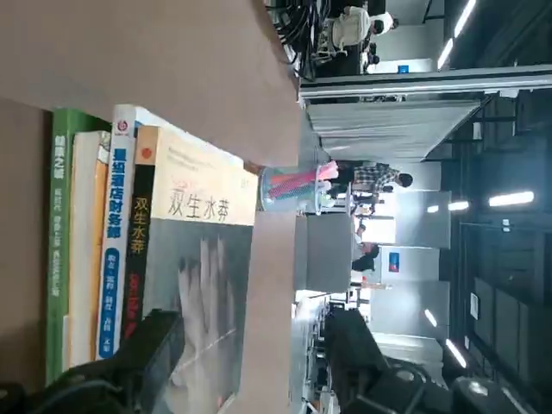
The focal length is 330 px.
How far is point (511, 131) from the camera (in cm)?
449.1
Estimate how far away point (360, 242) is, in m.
4.76
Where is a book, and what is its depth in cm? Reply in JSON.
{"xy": [90, 147], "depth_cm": 17.5}
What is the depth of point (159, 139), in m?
0.18
